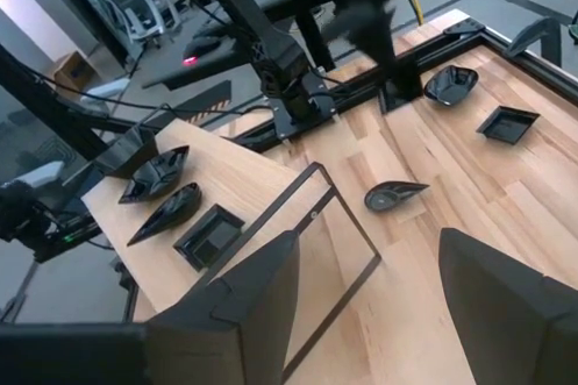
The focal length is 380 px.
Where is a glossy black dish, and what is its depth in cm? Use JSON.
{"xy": [157, 177], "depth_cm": 48.1}
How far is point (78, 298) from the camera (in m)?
2.005
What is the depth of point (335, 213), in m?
0.556
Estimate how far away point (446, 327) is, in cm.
38.7
